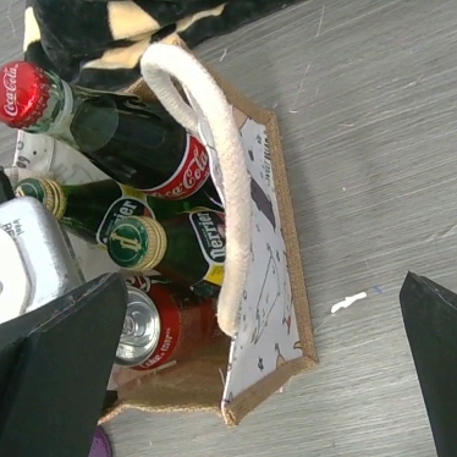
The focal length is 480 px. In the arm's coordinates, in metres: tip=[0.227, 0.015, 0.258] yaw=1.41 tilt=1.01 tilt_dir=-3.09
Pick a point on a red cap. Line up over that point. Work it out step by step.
Red cap: pixel (21, 82)
Where the gripper would land: (364, 278)
Offset right in the picture ~ -0.102 m
Offset up in the picture ~ 0.079 m
Picture right, in the arm's axes = (cos(yaw), sin(yaw)) = (cos(1.41), sin(1.41)) = (0.160, 0.987)
Picture up, in the arm's axes = (-sin(yaw), cos(yaw)) = (-0.987, 0.160)
Move = offset right * picture right + offset up * picture up = -0.102 * (0.160, 0.987) + 0.079 * (-0.987, 0.160) = (-0.094, -0.088) m
Goal = tip + move = (0.227, 0.015) + (-0.094, -0.088) = (0.133, -0.073) m
Distance to move = sqrt((-0.094)**2 + (-0.088)**2) = 0.129 m
Lined up to begin with (within 0.02 m)? 0.129 >= 0.02, so no
